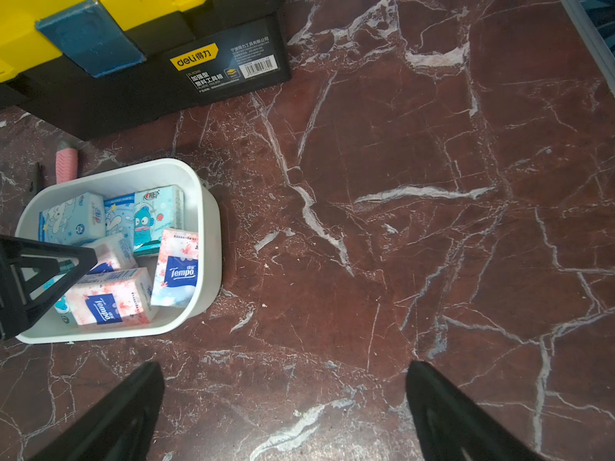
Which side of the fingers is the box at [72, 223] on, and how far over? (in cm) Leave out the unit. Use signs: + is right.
-24.1
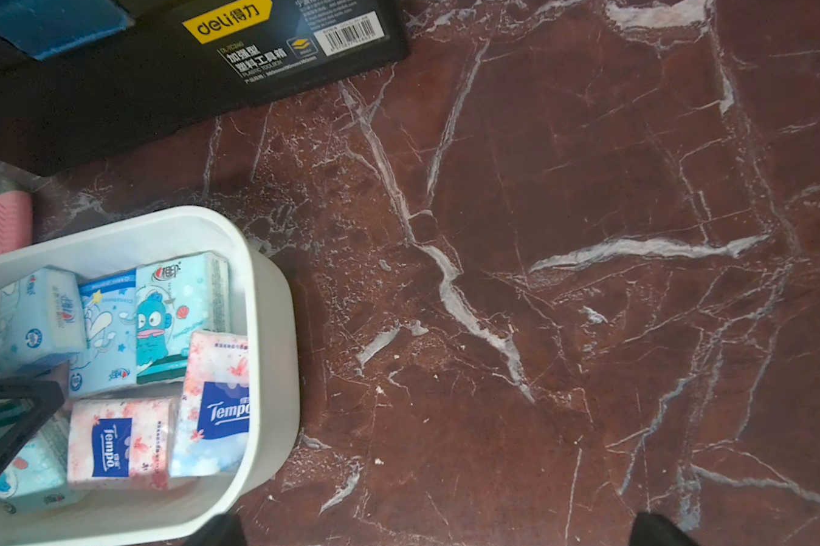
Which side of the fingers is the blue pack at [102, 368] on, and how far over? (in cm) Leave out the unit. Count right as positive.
-22.0
